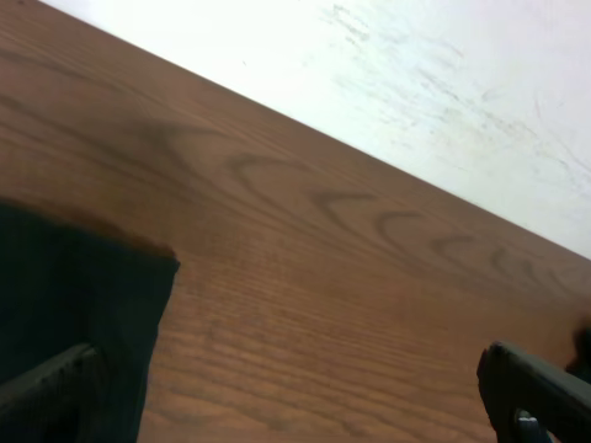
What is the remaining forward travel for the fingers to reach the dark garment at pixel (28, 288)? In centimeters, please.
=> Roughly 15.2 centimeters.
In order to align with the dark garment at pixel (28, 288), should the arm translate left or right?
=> That's left.
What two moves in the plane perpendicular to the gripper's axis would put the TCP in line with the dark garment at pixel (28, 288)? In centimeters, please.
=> You'd move 18.1 centimeters left and 8.8 centimeters down.
